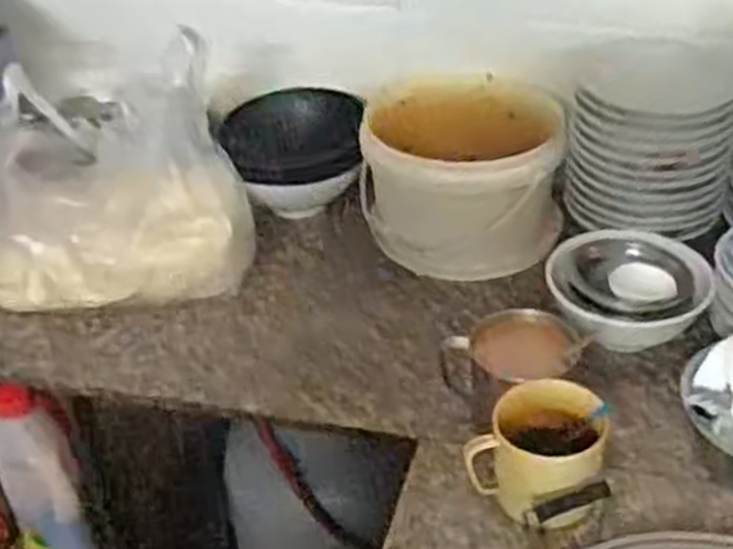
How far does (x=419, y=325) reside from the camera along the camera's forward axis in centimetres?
113.4

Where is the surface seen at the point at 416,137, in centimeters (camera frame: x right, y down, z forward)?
(7.1, -19.1, 144.1)

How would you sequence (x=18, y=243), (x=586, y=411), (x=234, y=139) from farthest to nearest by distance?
(x=234, y=139), (x=18, y=243), (x=586, y=411)

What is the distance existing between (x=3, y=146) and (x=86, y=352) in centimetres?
23.1

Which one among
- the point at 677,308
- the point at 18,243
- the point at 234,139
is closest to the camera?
the point at 677,308

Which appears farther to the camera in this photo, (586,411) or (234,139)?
(234,139)

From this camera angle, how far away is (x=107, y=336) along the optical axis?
112.4cm

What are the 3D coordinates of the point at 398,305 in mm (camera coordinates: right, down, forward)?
(37, 36, 1170)

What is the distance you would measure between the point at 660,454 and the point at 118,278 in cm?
59.4

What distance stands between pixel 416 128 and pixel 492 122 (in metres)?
0.106

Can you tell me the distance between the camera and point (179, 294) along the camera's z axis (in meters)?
1.157

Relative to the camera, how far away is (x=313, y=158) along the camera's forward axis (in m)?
1.226

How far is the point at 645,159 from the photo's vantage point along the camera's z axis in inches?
42.40

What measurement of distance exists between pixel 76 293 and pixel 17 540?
40.3 cm

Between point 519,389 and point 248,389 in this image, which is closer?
point 519,389

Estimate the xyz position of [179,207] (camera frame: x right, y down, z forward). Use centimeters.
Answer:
(-20.2, -7.2, 113.3)

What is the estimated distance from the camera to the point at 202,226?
1147 mm

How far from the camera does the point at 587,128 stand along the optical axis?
3.501 ft

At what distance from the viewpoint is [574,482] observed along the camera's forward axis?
826mm

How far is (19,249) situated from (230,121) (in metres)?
0.314

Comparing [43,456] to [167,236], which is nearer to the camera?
[167,236]

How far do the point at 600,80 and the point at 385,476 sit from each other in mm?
569

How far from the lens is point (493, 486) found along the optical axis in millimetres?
885
